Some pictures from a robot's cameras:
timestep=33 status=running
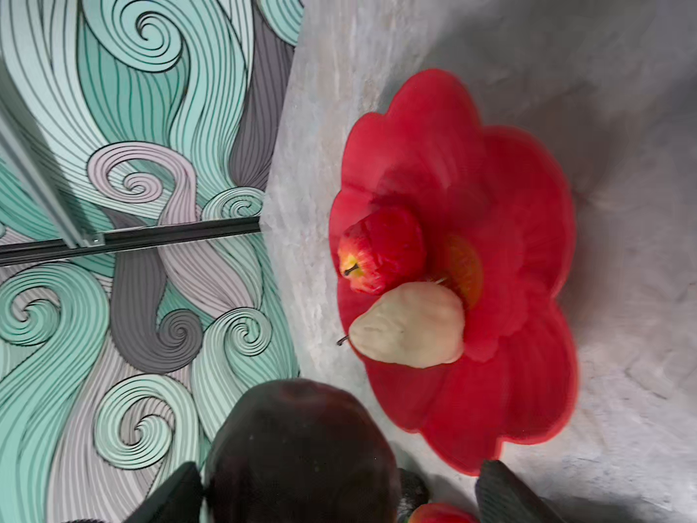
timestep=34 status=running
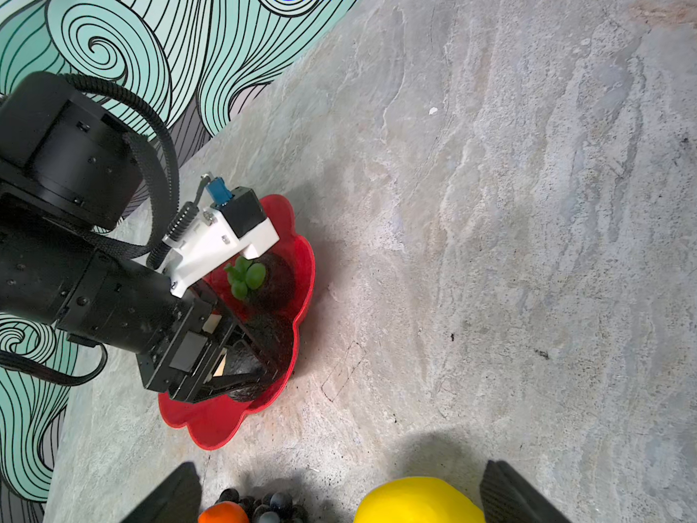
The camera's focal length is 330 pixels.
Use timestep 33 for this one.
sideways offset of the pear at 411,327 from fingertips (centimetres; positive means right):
+5.4
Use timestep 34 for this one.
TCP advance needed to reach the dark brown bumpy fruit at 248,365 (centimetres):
16.0
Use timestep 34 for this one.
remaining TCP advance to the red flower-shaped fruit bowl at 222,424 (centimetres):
17.0
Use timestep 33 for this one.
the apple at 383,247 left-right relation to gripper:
right
